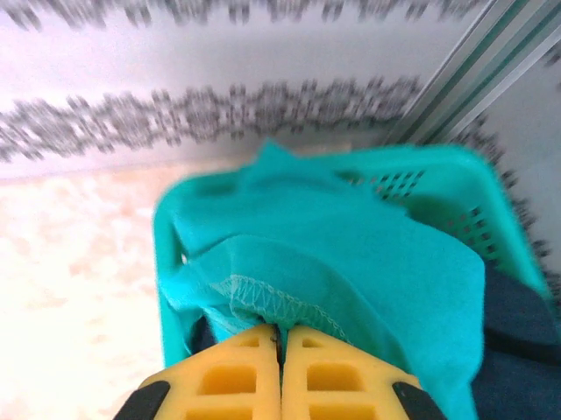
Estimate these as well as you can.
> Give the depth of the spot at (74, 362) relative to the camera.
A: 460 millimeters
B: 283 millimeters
B
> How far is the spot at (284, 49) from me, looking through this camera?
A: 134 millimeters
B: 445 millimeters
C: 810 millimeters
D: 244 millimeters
D
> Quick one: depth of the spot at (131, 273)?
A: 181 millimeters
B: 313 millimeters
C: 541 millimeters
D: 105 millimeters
B
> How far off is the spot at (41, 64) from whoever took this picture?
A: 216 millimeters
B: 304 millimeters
A
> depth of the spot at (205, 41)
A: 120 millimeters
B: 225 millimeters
B
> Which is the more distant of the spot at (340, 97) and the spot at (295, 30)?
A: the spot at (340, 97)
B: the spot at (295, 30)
A
